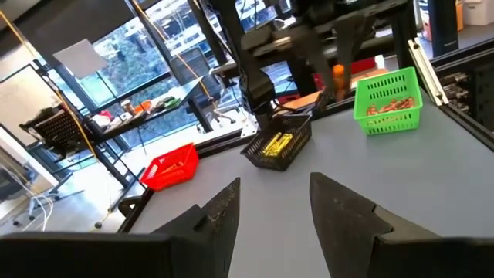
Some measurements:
Distance from camera: which is greater, the green tray @ (395, 85) or the red tray @ (170, 170)? -> The red tray.
What's the red tray @ (170, 170)'s width? No need to be exact. -> 17 centimeters.
How far would I have to move to get from the red tray @ (170, 170) to the green tray @ (395, 85) in a straight line? No need to be exact. -> 59 centimeters.
